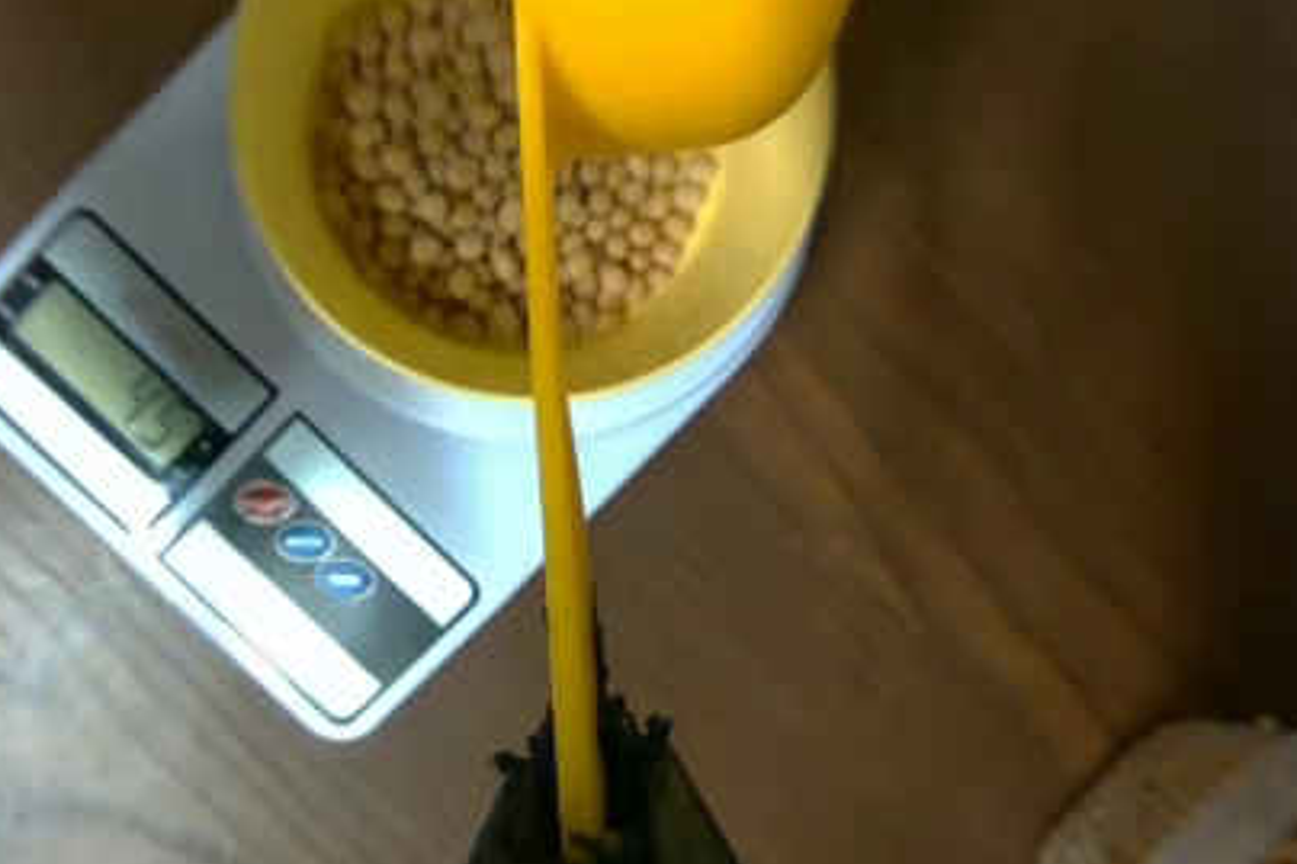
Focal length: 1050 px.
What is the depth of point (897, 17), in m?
0.29
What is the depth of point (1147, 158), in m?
0.30
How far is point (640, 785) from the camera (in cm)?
8.1
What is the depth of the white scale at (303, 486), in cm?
26.3
